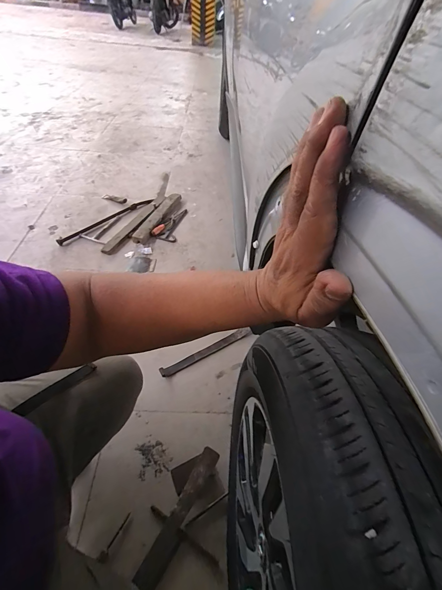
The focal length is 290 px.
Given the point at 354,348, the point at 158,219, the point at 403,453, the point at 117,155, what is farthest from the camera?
the point at 117,155

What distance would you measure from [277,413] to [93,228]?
134.5cm

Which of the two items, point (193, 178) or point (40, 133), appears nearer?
point (193, 178)

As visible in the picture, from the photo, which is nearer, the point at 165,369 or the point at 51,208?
the point at 165,369

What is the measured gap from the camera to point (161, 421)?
86.4cm

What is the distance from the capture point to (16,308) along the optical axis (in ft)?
0.837

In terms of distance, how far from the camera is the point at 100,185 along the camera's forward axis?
5.600 feet

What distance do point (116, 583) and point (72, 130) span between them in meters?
2.567

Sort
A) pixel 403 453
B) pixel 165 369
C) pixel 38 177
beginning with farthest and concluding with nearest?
pixel 38 177
pixel 165 369
pixel 403 453

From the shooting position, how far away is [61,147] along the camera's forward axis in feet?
6.437

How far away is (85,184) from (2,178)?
44.2 centimetres

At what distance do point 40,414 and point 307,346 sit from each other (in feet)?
1.531

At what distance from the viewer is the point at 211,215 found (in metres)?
1.573

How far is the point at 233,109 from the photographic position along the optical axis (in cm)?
180.8

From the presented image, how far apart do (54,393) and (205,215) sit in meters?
1.222

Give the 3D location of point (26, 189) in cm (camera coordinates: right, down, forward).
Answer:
(-105.9, -57.5, 160.3)

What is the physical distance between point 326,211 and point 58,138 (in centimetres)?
246.1

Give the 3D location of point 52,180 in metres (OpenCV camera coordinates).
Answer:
(-0.963, -0.652, 1.681)

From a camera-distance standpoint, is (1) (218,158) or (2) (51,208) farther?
(1) (218,158)

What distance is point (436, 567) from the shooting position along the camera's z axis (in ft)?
0.620

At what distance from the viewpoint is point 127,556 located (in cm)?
65.1

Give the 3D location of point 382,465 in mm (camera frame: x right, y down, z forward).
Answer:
(126, 133, 230)

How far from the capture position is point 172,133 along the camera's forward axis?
235.1cm
